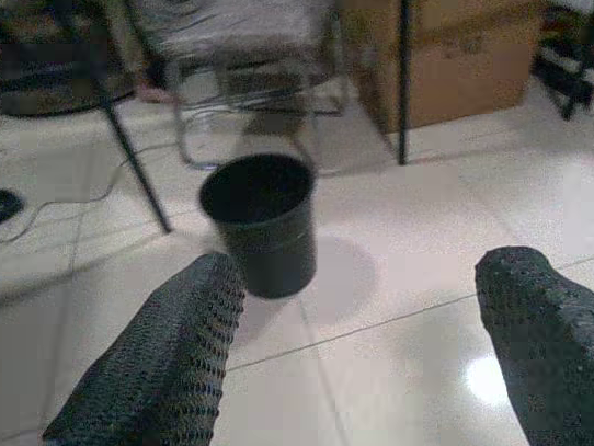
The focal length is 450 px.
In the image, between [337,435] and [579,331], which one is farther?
[337,435]

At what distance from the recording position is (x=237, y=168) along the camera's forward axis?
1.015m

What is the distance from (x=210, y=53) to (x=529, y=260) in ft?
3.909

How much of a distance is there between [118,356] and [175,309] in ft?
0.036

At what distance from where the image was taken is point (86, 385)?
6.4 cm

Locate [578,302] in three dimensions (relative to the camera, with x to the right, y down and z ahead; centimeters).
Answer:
(4.5, 1.3, 6.8)

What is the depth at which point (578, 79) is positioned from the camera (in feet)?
4.247

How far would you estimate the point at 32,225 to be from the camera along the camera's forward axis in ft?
4.408

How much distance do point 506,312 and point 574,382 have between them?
0.076ft

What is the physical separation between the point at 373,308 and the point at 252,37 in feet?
2.331

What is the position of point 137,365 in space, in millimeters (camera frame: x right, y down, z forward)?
(-22, 20, 64)

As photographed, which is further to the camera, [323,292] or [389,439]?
[323,292]

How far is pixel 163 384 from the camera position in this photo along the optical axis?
2.44 inches

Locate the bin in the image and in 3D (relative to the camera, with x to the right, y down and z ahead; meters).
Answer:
[260, 224], at (-0.069, 0.003, 0.855)

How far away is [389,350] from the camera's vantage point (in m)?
0.898

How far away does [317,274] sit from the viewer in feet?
3.485

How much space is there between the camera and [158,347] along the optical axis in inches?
2.60
